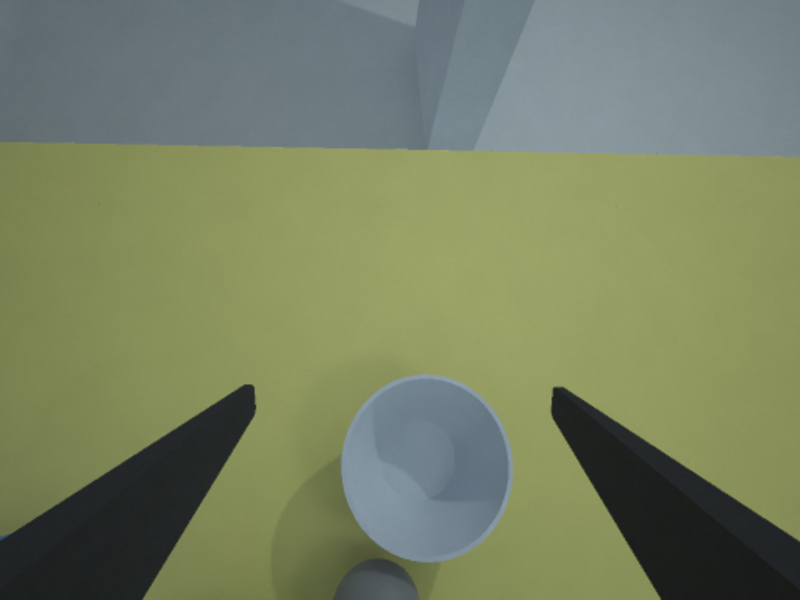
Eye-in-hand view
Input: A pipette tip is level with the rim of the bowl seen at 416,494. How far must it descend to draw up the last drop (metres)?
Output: 0.057 meters
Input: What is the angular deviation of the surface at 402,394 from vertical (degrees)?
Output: 25 degrees
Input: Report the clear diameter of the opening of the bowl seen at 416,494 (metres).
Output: 0.127 meters
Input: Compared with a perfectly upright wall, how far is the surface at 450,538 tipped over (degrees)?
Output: 24 degrees
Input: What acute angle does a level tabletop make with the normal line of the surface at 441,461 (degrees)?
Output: 90 degrees
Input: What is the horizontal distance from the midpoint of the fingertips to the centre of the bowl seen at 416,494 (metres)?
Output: 0.051 meters
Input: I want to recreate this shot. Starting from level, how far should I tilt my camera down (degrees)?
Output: 70 degrees
